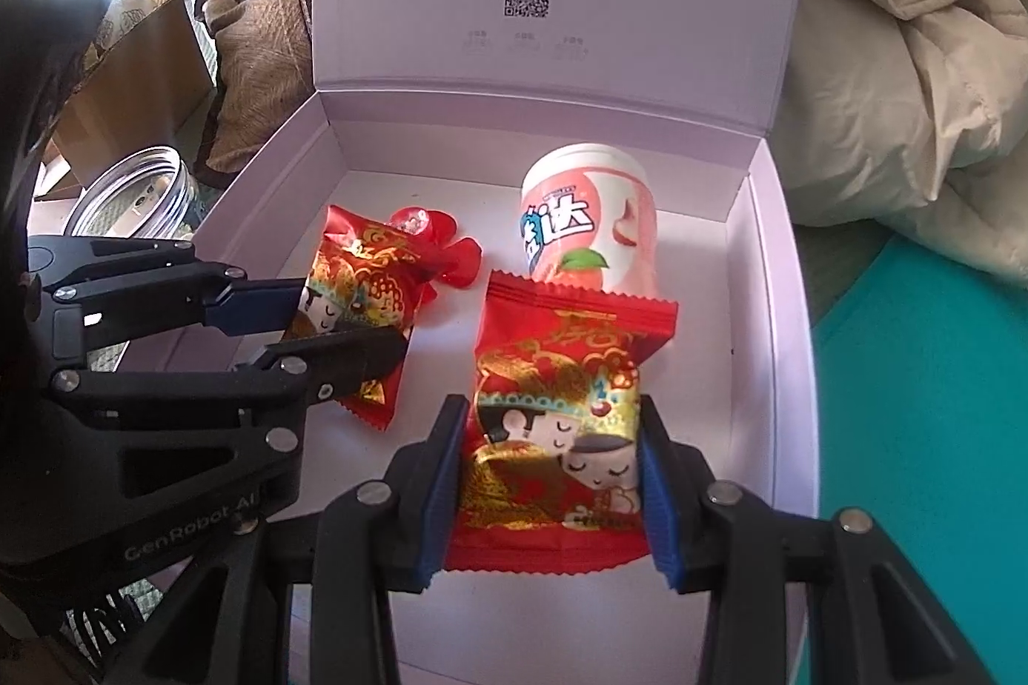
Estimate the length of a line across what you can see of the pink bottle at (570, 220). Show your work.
True size ~ 4.8 cm
Opposite edges: (520, 220), (655, 220)
Size in pixels = 655 - 520 = 135 px
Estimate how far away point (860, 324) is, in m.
0.18
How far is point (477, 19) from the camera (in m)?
0.17
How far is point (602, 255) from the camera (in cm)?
14.1
